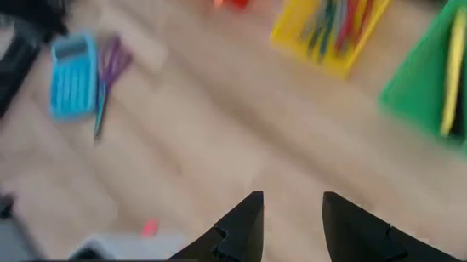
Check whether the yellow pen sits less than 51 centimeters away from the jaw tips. Yes
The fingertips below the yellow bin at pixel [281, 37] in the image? Yes.
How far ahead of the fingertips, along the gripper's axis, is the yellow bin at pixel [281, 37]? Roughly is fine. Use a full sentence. In the pointing direction, the distance still to close between the jaws and the yellow bin is 30 centimeters.
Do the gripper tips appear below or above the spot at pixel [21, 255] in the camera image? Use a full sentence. The gripper tips appear above the spot at pixel [21, 255] in the camera image.
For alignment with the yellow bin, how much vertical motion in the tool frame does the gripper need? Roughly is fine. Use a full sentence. According to the wrist camera, the yellow bin sits relative to the claw's center line at 7 centimeters up.
